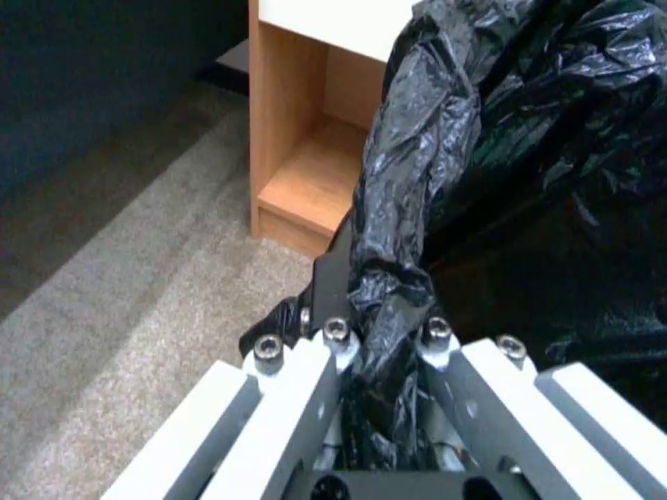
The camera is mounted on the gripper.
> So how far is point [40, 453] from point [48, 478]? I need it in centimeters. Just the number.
3
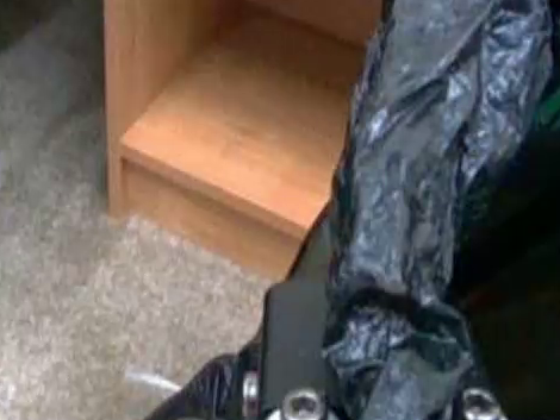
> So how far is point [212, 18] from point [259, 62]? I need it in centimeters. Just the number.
6
